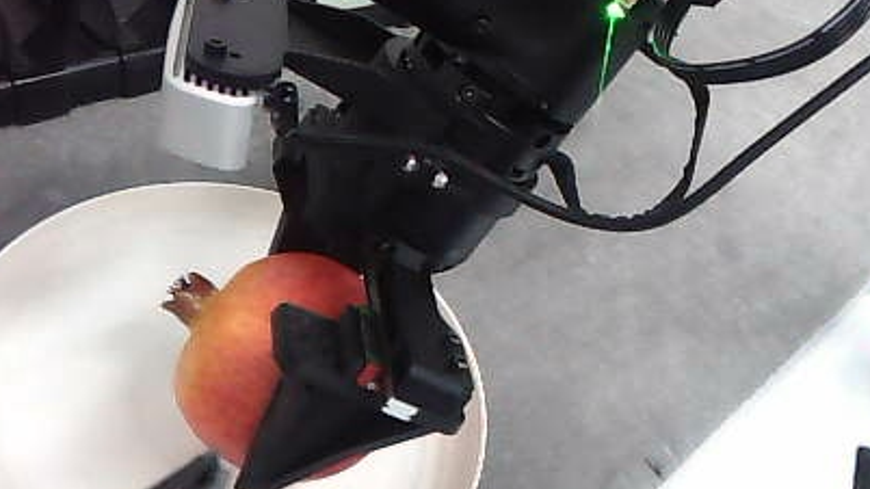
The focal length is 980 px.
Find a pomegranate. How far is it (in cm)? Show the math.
Pixel: (243, 355)
Endpoints: (181, 408), (300, 254)
Apparent span = √((300 - 181)² + (408 - 254)²) = 195 px
Physical span ≈ 6.0 cm
Depth = focal length · physical span / apparent span = 980 · 6.0 / 195 = 30.2 cm
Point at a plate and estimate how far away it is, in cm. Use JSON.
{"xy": [40, 379], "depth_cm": 36.6}
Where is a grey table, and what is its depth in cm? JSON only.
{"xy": [687, 314], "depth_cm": 54.4}
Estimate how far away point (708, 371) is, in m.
0.52
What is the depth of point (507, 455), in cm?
43.8
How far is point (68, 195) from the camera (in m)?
0.43
